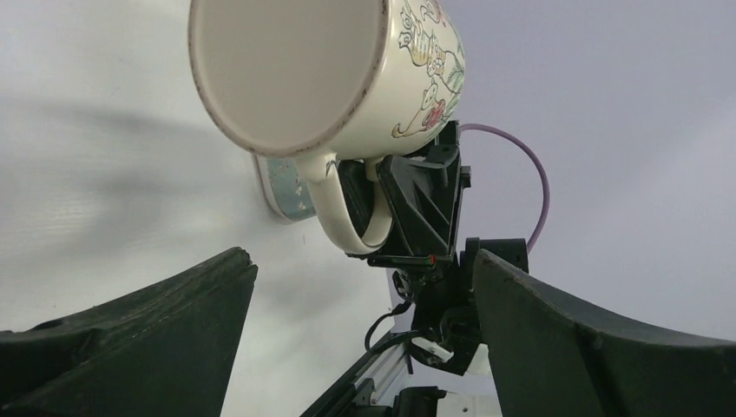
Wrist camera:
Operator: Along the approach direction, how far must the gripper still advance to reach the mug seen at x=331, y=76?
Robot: It's 4.6 centimetres.
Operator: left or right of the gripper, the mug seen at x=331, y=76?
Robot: Easy: left.
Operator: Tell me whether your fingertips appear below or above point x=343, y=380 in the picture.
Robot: The fingertips appear above point x=343, y=380 in the picture.
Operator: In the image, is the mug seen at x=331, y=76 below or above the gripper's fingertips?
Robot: In the image, the mug seen at x=331, y=76 is above the gripper's fingertips.
